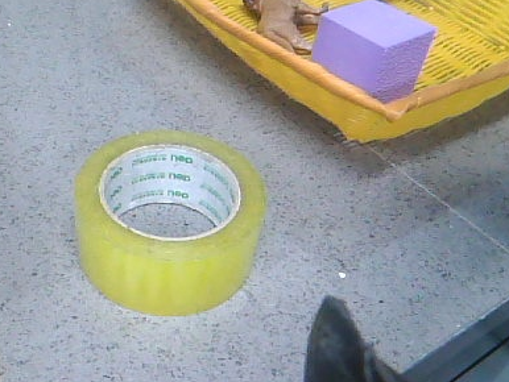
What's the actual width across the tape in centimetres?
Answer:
10.2 centimetres
